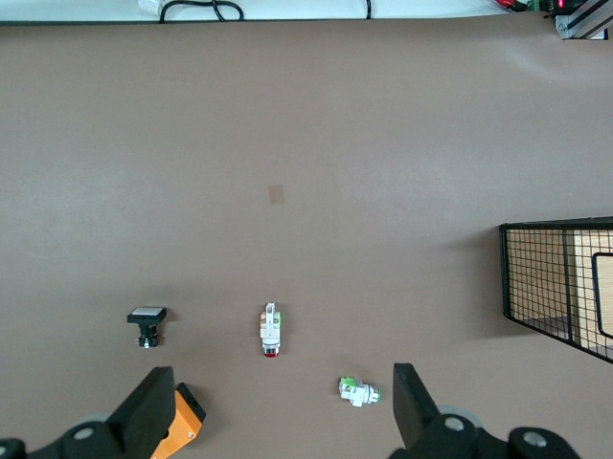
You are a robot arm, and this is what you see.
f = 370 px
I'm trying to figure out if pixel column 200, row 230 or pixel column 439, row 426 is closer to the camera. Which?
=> pixel column 439, row 426
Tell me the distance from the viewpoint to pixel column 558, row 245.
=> 485 millimetres
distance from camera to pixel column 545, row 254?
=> 514 millimetres
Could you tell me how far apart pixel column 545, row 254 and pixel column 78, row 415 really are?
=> 765 millimetres
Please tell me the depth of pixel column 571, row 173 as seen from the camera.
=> 617 millimetres
